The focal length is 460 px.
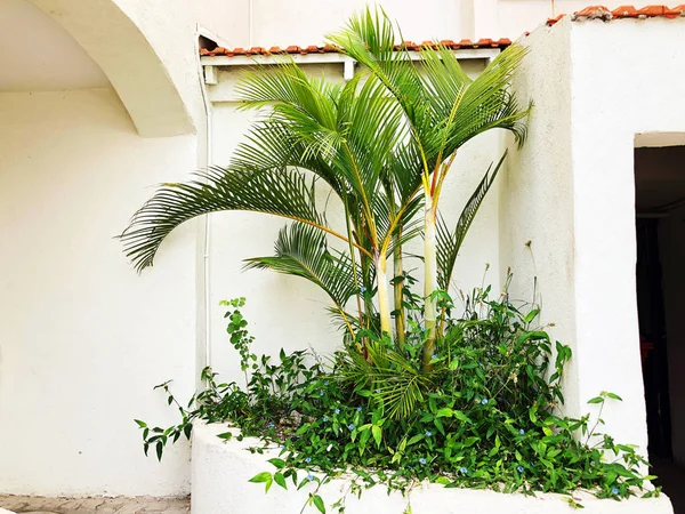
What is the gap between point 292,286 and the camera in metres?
3.86

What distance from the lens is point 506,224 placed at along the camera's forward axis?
357 cm

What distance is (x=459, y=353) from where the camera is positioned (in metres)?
2.64

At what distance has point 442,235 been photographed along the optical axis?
10.8 feet

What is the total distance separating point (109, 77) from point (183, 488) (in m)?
3.21

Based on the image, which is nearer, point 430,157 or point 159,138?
point 430,157

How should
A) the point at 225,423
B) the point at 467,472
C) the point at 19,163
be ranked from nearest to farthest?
the point at 467,472 < the point at 225,423 < the point at 19,163

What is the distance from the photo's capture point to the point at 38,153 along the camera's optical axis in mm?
3959

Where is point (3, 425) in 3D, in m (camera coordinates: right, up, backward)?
(-2.81, -1.40, -3.83)

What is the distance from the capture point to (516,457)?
7.69ft

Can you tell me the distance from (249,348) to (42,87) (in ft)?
9.28

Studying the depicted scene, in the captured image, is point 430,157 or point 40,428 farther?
point 40,428

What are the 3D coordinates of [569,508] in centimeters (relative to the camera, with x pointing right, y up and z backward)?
(107, -119, -219)

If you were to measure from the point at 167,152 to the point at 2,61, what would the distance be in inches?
54.5

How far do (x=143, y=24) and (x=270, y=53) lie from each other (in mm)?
916

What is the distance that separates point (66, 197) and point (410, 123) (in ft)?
9.74

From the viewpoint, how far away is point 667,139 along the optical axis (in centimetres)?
261

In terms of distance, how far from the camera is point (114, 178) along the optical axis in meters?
3.84

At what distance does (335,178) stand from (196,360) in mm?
1831

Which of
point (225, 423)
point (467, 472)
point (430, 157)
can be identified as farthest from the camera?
point (225, 423)

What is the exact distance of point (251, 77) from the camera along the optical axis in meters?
2.89

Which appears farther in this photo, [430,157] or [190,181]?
[190,181]

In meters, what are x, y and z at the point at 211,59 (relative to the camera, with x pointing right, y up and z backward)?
(-1.07, 1.61, -3.78)
